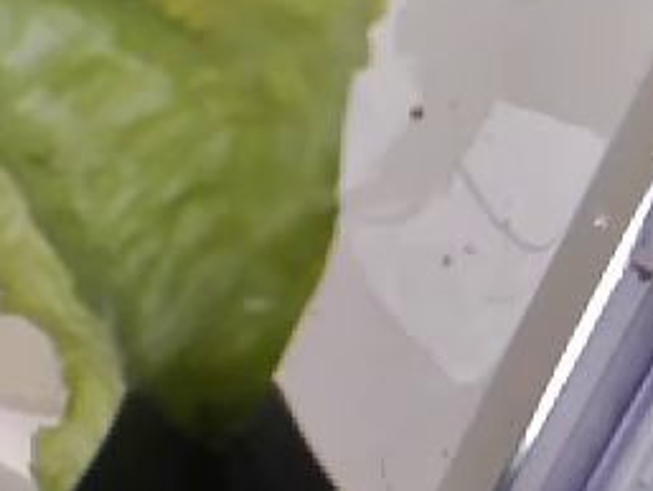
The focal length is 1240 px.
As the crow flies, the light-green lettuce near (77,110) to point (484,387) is 19 centimetres.
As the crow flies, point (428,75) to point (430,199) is 3 centimetres.
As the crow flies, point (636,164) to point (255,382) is 16 centimetres.
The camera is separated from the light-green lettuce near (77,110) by 11 centimetres.
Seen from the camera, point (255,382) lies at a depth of 11 centimetres.
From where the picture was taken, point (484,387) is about 28 centimetres away.
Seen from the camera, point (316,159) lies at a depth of 11 centimetres.
